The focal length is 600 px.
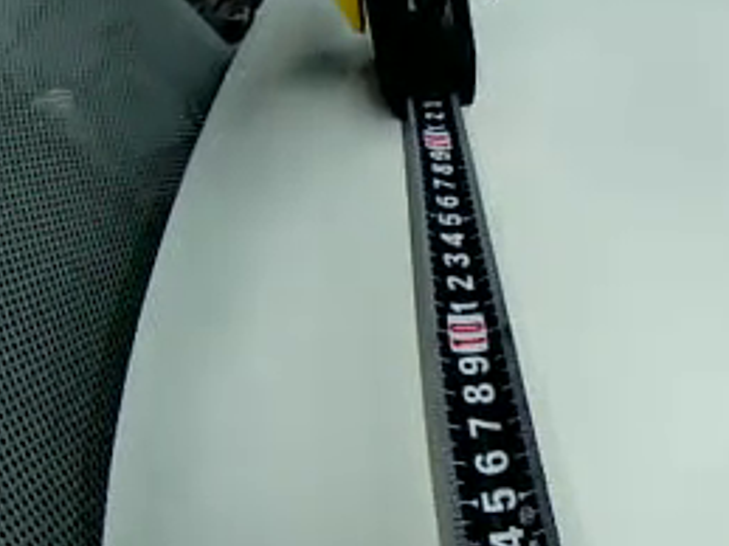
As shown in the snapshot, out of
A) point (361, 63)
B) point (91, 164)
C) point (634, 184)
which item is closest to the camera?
point (634, 184)

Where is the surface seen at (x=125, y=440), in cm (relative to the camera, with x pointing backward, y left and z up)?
(-18.9, 8.5, -5.3)

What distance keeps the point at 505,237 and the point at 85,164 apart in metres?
0.199

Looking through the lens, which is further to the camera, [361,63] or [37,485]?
[361,63]

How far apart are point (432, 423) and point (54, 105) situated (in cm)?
23.1

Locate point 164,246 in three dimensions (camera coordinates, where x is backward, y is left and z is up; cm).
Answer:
(-25.4, 8.9, 1.3)

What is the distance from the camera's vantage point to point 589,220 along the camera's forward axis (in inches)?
7.70

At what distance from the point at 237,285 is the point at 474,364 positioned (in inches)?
4.01

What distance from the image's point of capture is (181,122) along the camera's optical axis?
1.114 ft

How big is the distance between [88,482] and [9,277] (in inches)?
3.24

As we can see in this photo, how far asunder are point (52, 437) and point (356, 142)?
0.576 ft

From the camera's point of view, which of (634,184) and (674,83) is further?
(674,83)

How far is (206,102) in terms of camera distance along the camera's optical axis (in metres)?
0.367

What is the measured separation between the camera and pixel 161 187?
0.309m

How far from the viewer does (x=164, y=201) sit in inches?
12.01

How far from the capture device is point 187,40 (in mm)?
364

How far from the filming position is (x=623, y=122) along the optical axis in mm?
230

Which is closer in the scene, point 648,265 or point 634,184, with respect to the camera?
point 648,265

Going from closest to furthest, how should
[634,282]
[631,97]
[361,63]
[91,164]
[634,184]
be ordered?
[634,282] → [634,184] → [631,97] → [91,164] → [361,63]

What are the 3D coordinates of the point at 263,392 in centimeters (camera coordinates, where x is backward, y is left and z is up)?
(-18.5, 3.3, -3.6)

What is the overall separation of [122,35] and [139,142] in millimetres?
71

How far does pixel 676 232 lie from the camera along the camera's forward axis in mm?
182

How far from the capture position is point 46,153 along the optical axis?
243mm
